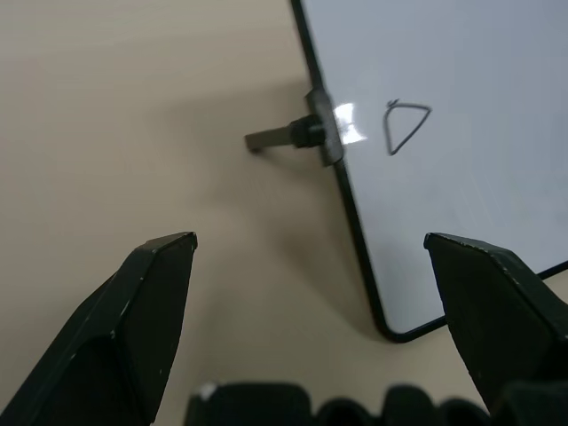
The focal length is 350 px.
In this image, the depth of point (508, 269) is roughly 7.0 cm.
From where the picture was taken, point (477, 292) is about 7.7 cm away.
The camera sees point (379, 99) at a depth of 14.5 cm.
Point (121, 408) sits 6.4 cm from the camera.
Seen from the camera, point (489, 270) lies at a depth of 7.3 cm.
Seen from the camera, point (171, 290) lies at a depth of 8.2 cm.
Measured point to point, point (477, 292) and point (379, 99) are 9.4 cm apart.
